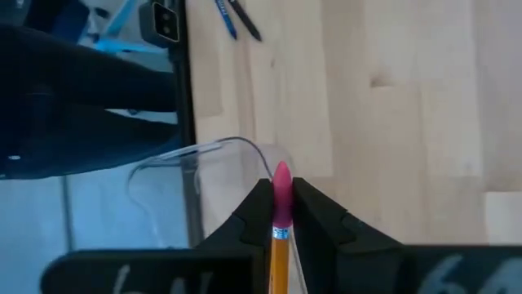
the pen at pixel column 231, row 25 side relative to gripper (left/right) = Left.
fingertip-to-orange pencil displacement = Left 0.2 centimetres, up 0.8 centimetres and back 0.6 centimetres.
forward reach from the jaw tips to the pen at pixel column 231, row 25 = 28.2 centimetres.
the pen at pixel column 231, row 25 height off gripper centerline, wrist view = Up 8.1 centimetres.
